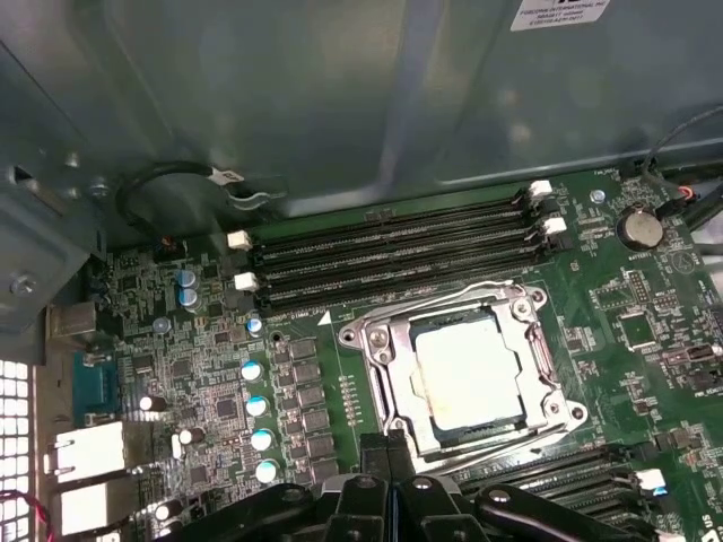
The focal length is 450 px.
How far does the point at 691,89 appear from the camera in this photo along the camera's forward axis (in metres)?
0.193

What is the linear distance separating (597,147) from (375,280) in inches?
5.20

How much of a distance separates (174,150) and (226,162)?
0.82 inches

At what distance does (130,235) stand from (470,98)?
0.155 metres

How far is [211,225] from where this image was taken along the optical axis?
0.697ft

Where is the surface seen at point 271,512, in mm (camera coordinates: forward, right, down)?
(101, -20, 54)

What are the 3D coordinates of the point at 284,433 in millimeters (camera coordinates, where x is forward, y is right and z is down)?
(191, -32, 67)

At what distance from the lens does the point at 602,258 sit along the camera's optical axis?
228 mm

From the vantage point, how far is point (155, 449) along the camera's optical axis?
0.185 metres

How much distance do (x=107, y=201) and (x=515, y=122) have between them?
0.545 feet

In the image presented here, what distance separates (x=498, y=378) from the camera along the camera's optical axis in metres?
0.197

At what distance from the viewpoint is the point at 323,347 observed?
204 mm

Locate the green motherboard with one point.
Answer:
[216,339]

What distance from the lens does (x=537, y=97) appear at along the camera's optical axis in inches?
6.84

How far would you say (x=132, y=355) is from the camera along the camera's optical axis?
0.197m

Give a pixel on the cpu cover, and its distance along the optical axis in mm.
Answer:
(398, 378), 196 mm

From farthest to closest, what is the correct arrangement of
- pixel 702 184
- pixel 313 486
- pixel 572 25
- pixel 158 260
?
pixel 702 184 > pixel 158 260 > pixel 313 486 > pixel 572 25

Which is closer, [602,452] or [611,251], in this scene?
[602,452]

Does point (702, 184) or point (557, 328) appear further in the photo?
point (702, 184)
